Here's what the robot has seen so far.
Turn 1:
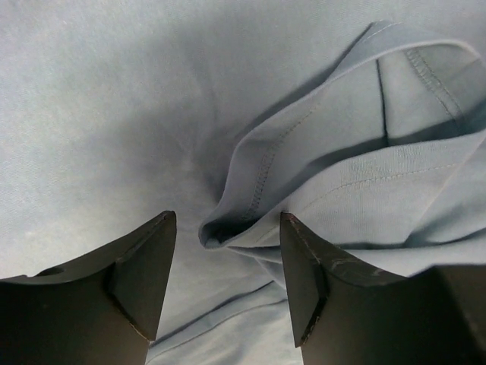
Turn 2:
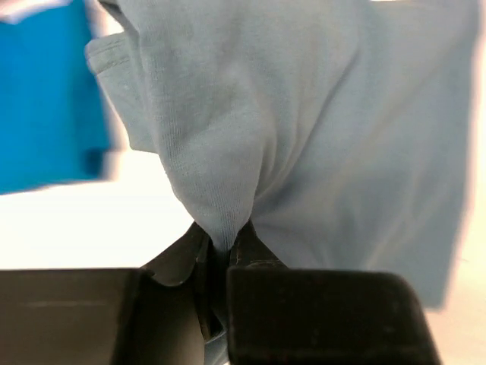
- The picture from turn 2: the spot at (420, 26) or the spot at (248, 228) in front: The spot at (248, 228).
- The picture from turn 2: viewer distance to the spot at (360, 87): 22.0 cm.
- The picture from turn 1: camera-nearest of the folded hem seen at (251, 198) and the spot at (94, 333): The spot at (94, 333).
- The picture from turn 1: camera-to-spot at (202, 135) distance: 15.1 cm.
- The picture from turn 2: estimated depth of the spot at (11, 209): 40.1 cm.
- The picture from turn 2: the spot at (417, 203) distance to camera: 23.7 cm.
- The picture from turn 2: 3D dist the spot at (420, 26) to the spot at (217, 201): 22.2 cm.
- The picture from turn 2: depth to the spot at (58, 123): 30.9 cm.
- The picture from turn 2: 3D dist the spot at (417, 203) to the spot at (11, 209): 48.1 cm.
